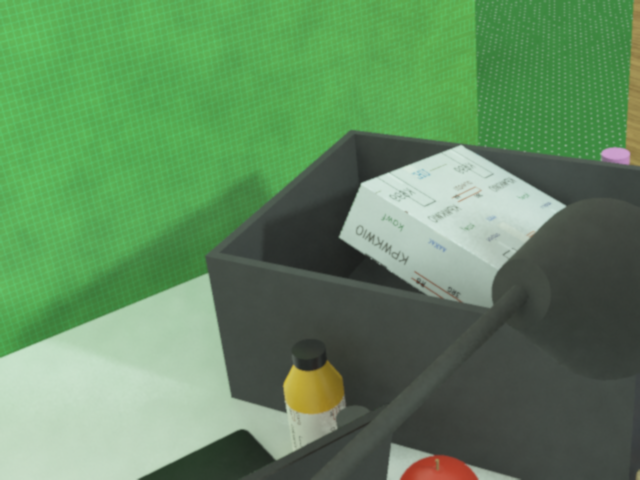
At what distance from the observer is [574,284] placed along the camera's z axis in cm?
56.5

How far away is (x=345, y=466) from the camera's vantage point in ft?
1.635

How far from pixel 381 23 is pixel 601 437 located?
69.0 cm

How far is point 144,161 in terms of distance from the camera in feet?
3.933

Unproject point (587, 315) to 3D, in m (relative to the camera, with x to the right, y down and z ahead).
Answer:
(0.153, 0.043, 0.571)

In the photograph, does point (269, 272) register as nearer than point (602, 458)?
No

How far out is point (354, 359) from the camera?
0.908 metres

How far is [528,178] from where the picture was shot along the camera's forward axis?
1.065m

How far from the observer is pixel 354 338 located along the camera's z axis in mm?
895

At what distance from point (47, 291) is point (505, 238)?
0.572 m

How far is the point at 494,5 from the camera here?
4584 millimetres

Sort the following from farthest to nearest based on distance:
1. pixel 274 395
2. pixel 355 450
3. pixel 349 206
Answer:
pixel 349 206 → pixel 274 395 → pixel 355 450

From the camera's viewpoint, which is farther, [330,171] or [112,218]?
[112,218]

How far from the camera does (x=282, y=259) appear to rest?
1.049 metres

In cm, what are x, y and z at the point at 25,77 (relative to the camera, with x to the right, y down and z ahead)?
(-31.9, -17.6, 108.1)

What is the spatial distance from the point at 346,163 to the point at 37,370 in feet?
1.362

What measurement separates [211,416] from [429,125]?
0.612 metres
